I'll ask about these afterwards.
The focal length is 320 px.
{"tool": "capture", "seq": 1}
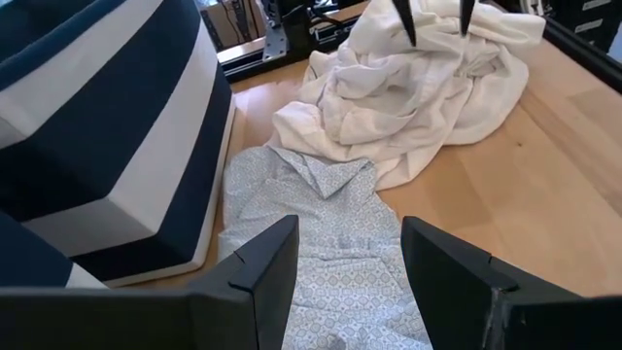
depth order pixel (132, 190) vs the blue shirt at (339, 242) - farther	blue shirt at (339, 242)
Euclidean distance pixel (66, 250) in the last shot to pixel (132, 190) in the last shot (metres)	0.100
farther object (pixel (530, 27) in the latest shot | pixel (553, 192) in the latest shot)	pixel (530, 27) in the latest shot
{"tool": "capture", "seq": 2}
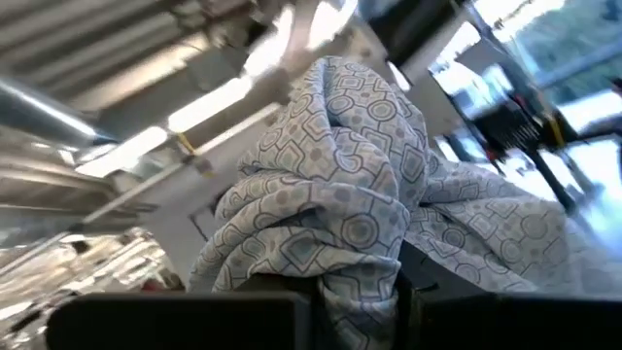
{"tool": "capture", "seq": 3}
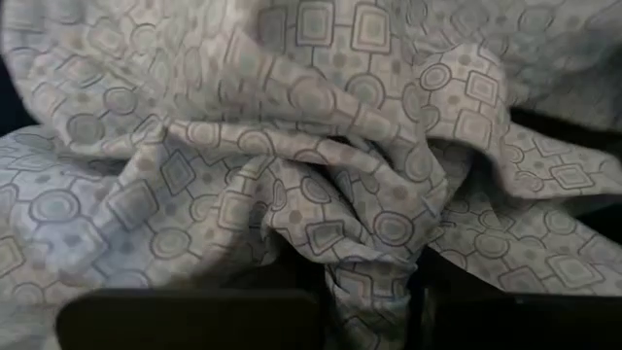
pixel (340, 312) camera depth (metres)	0.070
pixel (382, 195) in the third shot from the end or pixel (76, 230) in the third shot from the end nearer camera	pixel (76, 230) in the third shot from the end
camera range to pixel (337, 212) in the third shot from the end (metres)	0.344
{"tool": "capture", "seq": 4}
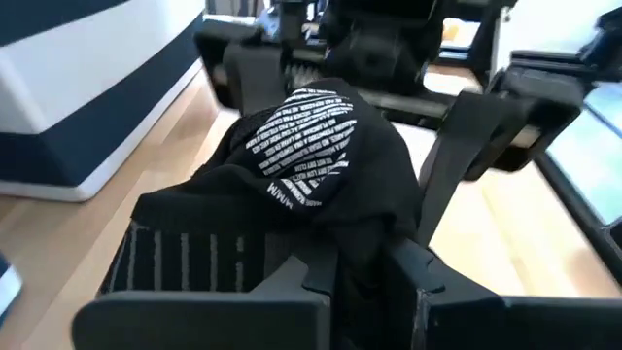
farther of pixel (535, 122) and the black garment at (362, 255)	pixel (535, 122)
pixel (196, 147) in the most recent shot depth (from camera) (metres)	0.387
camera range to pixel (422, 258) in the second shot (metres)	0.073
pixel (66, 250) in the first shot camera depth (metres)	0.290
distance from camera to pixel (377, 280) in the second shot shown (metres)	0.068
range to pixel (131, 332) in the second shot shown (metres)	0.036
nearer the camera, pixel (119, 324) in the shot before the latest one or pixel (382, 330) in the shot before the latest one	pixel (119, 324) in the shot before the latest one
